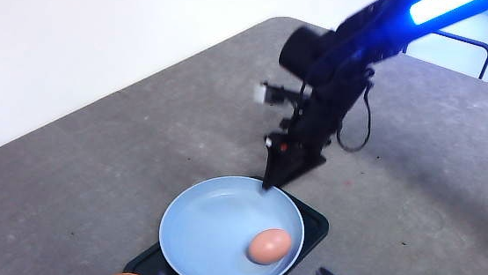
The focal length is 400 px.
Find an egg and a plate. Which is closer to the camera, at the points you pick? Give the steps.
Egg: at (271, 245), depth ≈ 53.6 cm
Plate: at (210, 224), depth ≈ 60.5 cm
Comparison: 53.6 < 60.5
Closer: egg
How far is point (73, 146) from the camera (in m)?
0.758
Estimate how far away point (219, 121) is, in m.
0.812
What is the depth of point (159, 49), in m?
0.943
